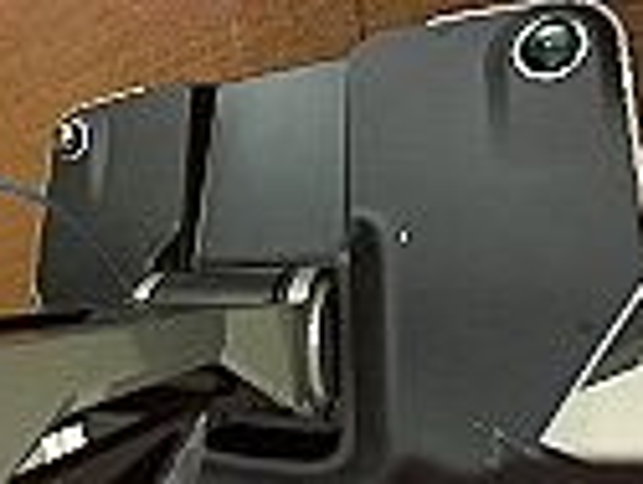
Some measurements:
**Question:** Which of pixel (558, 157) and pixel (54, 378) is the camera farther from?
A. pixel (558, 157)
B. pixel (54, 378)
**Answer:** A.

**Question:** How far does the camera sit from pixel (28, 450)?
A. 6.1 inches
B. 10.6 inches
C. 3.5 inches
**Answer:** A.

**Question:** Distance of pixel (501, 429) from the lens?
A. 15.1 inches
B. 4.8 inches
C. 10.4 inches
D. 7.1 inches
**Answer:** A.

**Question:** What's the range from the camera to pixel (367, 321)?
A. 24.0 inches
B. 16.2 inches
**Answer:** B.

**Question:** For this image, determine the depth of pixel (465, 275).
A. 10.1 inches
B. 6.4 inches
C. 16.0 inches
**Answer:** C.

**Question:** Give me the depth of pixel (460, 126).
A. 16.9 inches
B. 11.0 inches
**Answer:** A.

**Question:** Based on this photo, what's the distance between pixel (28, 450) and pixel (367, 321)?
A. 11.5 inches
B. 2.5 inches
C. 1.2 inches
D. 5.4 inches
**Answer:** A.

